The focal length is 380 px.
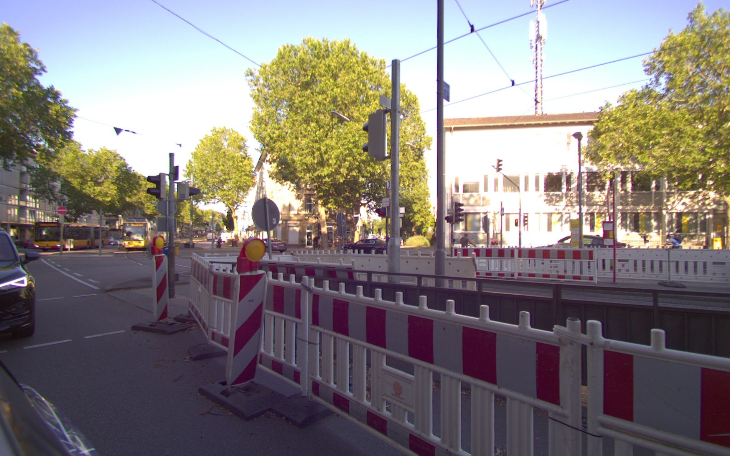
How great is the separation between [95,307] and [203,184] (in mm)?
55473

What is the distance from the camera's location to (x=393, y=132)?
15.4ft

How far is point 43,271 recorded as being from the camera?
15333 millimetres

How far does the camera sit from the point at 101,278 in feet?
44.1

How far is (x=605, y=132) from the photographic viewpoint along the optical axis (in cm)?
2777

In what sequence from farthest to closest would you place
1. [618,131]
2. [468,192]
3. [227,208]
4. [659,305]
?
1. [227,208]
2. [468,192]
3. [618,131]
4. [659,305]

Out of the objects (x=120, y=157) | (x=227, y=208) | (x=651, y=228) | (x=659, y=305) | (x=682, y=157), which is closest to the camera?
(x=659, y=305)

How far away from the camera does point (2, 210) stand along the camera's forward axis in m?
56.5

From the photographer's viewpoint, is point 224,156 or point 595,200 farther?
point 224,156

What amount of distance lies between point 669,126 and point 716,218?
620 inches

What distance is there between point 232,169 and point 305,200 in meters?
12.9

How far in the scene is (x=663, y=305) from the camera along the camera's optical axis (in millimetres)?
8278

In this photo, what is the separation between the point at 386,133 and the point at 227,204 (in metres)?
59.0

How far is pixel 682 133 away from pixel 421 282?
2782cm

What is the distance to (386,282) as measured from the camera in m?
6.30

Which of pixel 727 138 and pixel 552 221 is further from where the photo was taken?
pixel 552 221

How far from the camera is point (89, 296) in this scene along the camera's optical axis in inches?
361

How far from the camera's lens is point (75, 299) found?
8.87m

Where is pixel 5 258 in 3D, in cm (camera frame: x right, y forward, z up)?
(-568, 597, -47)

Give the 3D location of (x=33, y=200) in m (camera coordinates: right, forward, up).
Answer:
(-51.31, 58.39, 4.17)

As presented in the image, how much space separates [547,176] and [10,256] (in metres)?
42.9

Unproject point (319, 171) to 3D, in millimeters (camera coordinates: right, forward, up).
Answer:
(-4195, 35238, 5025)
